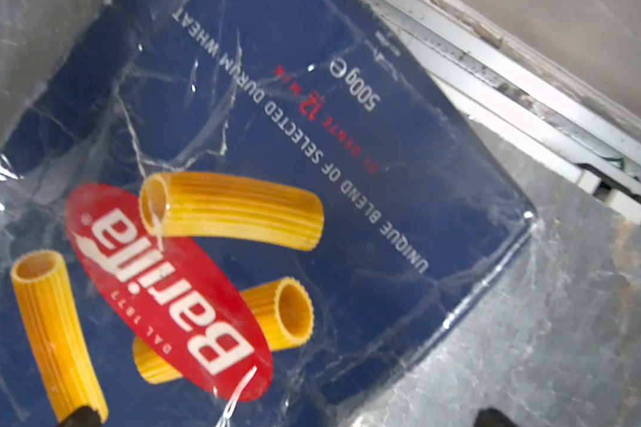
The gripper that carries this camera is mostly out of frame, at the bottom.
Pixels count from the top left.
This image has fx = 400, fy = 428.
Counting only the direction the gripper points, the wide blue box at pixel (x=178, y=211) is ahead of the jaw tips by 5.4 cm.
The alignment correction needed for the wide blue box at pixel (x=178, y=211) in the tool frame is 3.5 cm left and 2.5 cm up.
